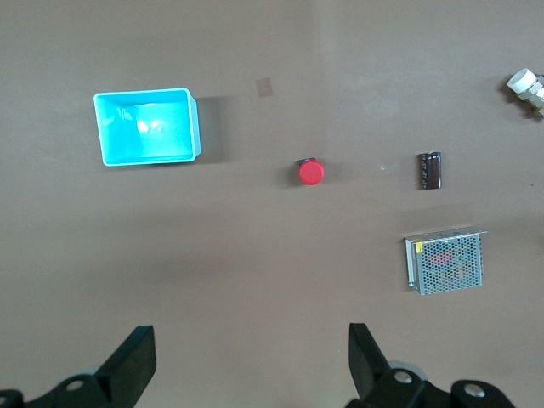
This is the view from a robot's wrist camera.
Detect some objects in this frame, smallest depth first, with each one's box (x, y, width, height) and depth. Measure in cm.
red cap bottle: [298, 158, 28, 27]; 50.2 cm
clear bottle white cap: [507, 69, 29, 25]; 52.0 cm
blue plastic bin: [94, 88, 107, 79]; 56.4 cm
metal power supply: [405, 227, 82, 68]; 57.0 cm

